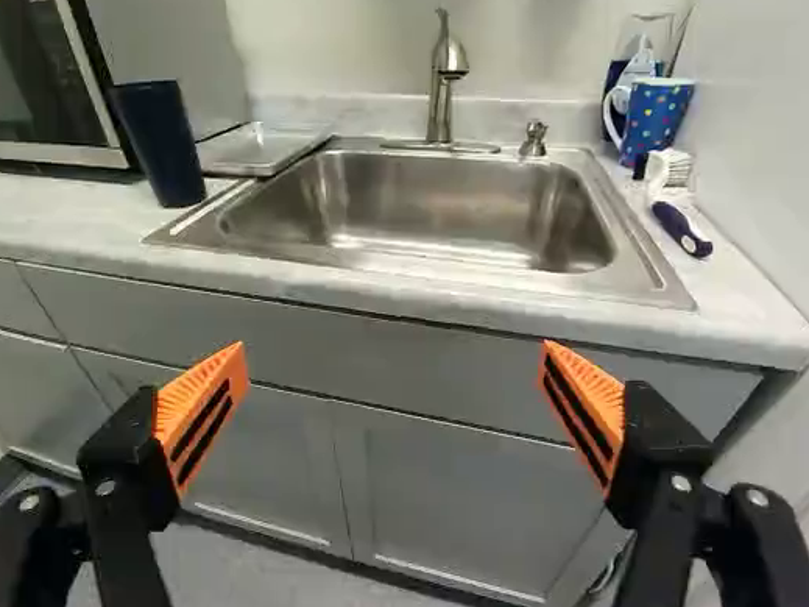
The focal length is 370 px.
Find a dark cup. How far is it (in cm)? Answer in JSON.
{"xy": [161, 142], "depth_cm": 51.0}
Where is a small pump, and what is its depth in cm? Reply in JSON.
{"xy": [535, 139], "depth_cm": 74.8}
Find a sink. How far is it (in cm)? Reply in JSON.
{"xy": [423, 214], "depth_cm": 83.6}
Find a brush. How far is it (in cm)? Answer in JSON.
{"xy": [678, 225], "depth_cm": 45.1}
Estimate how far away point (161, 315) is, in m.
0.496
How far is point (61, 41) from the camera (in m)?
0.536
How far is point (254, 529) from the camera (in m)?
0.863
